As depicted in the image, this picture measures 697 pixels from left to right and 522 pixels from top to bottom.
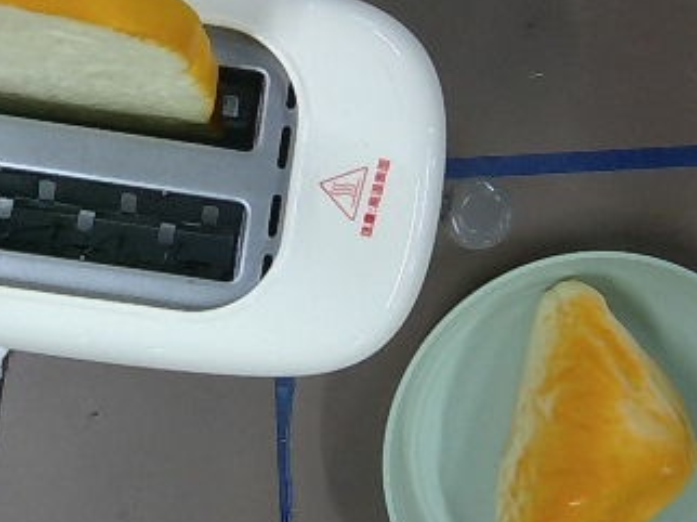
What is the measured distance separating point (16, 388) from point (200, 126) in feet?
0.716

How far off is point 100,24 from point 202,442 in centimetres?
29.8

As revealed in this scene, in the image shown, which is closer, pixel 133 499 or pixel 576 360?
pixel 576 360

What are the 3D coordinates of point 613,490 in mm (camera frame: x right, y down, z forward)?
(118, 102, 463)

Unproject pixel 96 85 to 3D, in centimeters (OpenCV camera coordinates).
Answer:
(-7.3, -5.1, 28.4)

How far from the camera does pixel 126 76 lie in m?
0.271

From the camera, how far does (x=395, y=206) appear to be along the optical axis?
314 millimetres

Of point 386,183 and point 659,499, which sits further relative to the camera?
point 659,499

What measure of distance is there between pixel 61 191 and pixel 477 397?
252 millimetres

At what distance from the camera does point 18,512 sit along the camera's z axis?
487mm

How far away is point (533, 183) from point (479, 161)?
28mm

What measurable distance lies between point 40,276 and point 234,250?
0.062 metres

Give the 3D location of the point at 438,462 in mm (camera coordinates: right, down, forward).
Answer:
(43, 98, 499)

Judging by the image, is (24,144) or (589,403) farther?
(589,403)

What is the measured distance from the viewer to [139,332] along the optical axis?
0.311m

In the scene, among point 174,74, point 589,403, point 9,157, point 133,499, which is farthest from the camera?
point 133,499

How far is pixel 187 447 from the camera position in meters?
0.490

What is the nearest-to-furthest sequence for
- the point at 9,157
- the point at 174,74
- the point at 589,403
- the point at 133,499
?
the point at 174,74
the point at 9,157
the point at 589,403
the point at 133,499

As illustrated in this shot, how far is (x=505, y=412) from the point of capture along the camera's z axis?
50.1 cm

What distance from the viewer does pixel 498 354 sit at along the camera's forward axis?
0.495 m

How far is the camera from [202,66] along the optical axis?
268 mm

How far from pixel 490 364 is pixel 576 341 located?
0.050 meters

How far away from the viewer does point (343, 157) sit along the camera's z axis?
312mm
